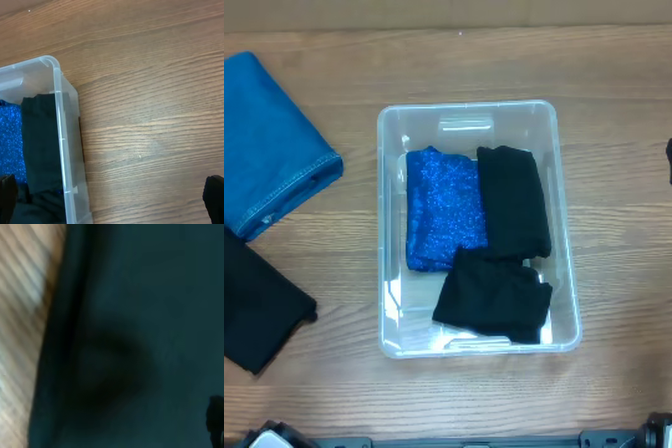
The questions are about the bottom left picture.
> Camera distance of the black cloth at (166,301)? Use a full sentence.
In this image, the depth of the black cloth at (166,301) is roughly 13.3cm.
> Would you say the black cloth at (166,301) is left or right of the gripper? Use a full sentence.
To reach the black cloth at (166,301), the hand has to go right.
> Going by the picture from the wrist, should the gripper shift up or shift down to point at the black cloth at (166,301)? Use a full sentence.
To aim directly at the black cloth at (166,301), the end effector must shift, in its own camera frame, up.
